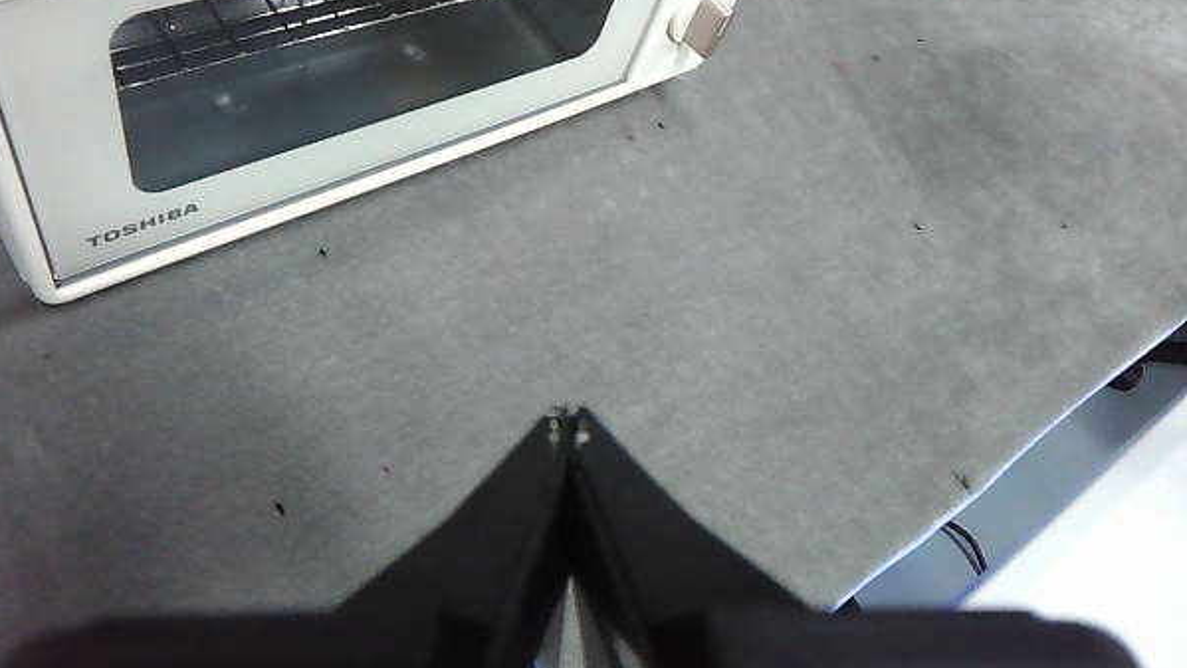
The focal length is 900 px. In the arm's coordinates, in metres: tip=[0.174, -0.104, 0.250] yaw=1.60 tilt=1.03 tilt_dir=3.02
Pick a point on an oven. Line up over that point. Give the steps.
Oven: at (56, 246)
Going straight down, the gripper lands: below the image
Error right in the image ≈ -0.147 m
Error up in the image ≈ 0.147 m
Image right, in the arm's axes = (cos(yaw), sin(yaw)) = (cos(1.60), sin(1.60)) = (-0.029, 1.000)
Image up, in the arm's axes = (-sin(yaw), cos(yaw)) = (-1.000, -0.029)
Move = error right * image right + error up * image up = -0.147 * (-0.029, 1.000) + 0.147 * (-1.000, -0.029) = (-0.143, -0.151) m
New position = tip + move = (0.174, -0.104) + (-0.143, -0.151) = (0.031, -0.255) m
Length of the move = sqrt((-0.143)^2 + (-0.151)^2) = 0.208 m
Lined up to begin with (within 0.02 m)? 0.208 >= 0.02, so no
